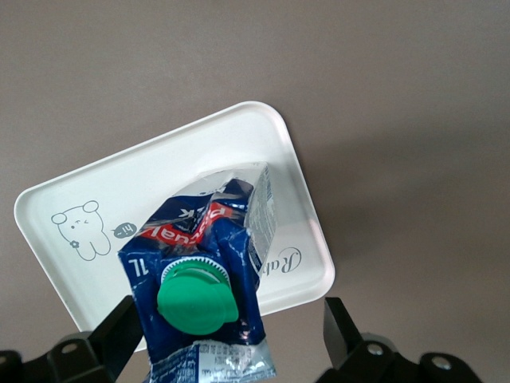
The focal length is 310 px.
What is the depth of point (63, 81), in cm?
30.7
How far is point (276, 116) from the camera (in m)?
0.295
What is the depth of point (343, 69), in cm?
28.7
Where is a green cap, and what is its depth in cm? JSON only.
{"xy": [195, 298], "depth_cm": 12.7}
